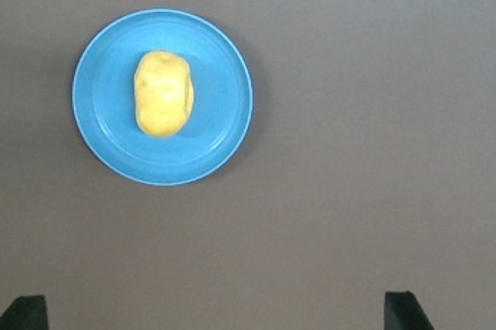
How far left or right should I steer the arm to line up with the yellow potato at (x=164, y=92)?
7.9 centimetres left

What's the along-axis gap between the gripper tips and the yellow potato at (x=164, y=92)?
44.0 centimetres

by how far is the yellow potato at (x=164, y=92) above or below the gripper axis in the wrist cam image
1.2 centimetres up

